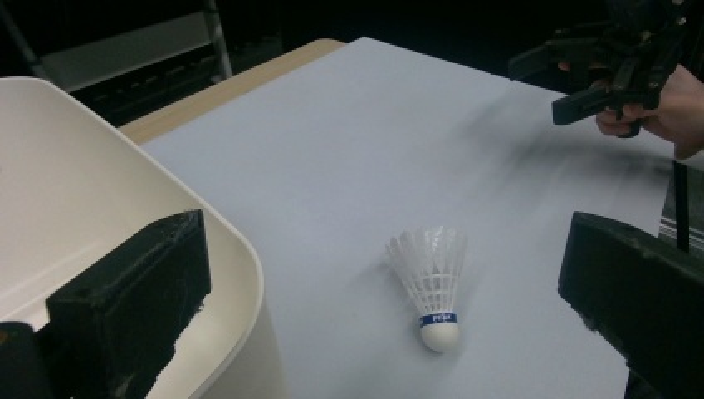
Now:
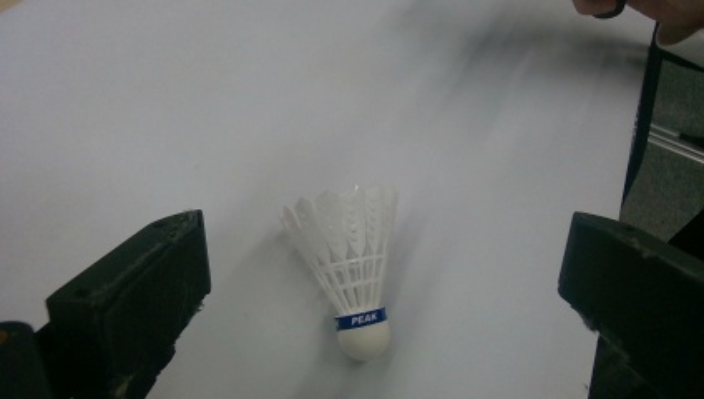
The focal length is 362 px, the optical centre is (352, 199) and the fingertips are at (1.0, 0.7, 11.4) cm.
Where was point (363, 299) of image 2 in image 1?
[442, 304]
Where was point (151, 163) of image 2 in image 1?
[296, 213]
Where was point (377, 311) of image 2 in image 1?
[451, 314]
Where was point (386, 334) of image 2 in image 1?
[457, 332]
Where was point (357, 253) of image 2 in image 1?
[439, 270]
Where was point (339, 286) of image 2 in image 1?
[425, 293]
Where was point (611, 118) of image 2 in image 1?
[637, 209]
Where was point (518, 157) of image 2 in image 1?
[557, 228]
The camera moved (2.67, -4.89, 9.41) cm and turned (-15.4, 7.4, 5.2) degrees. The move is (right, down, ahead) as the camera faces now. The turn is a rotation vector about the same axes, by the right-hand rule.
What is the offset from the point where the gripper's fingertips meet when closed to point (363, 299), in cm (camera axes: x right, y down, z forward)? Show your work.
Match in image 1: (442, 304)
Lens distortion: small
With the camera's turn undone = (442, 304) rotated by (15.4, -7.4, -5.2) degrees = (395, 197)
Parallax in y = 197 - 299 = -102 px
Pixels from centre = 197 - 199 = -2 px
Depth = (focal length * move down - pixels from centre * move ahead) / parallax = (362 * (-4.89) - (-2) * 9.41) / (-102) = (-1770.18 - (-18.82)) / (-102) = -1751.36 / (-102) = 17.2 cm
Right of the camera = (x - centre x) * depth / focal length = (363 - 352) * 17.2 / 362 = 0.5 cm
Down from the camera = (y - centre y) * depth / focal length = (299 - 199) * 17.2 / 362 = 4.8 cm
From the fingertips = (right, down, depth) - fingertips = (0.5, 4.8, 17.2) - (1.0, 0.7, 11.4) = (-0.5, 4.1, 5.8) cm
Would the fingertips close on that exact spot? no
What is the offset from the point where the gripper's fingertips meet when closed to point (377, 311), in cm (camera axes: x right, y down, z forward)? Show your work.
Match in image 1: (451, 314)
Lens distortion: small
With the camera's turn undone = (451, 314) rotated by (15.4, -7.4, -5.2) degrees = (404, 205)
Parallax in y = 205 - 311 = -106 px
Pixels from centre = 205 - 199 = 6 px
Depth = (focal length * move down - pixels from centre * move ahead) / parallax = (362 * (-4.89) - 6 * 9.41) / (-106) = (-1770.18 - 56.46) / (-106) = -1826.64 / (-106) = 17.2 cm
Right of the camera = (x - centre x) * depth / focal length = (377 - 352) * 17.2 / 362 = 1.2 cm
Down from the camera = (y - centre y) * depth / focal length = (311 - 199) * 17.2 / 362 = 5.3 cm
From the fingertips = (right, down, depth) - fingertips = (1.2, 5.3, 17.2) - (1.0, 0.7, 11.4) = (0.2, 4.6, 5.8) cm
Would the fingertips close on that exact spot? no
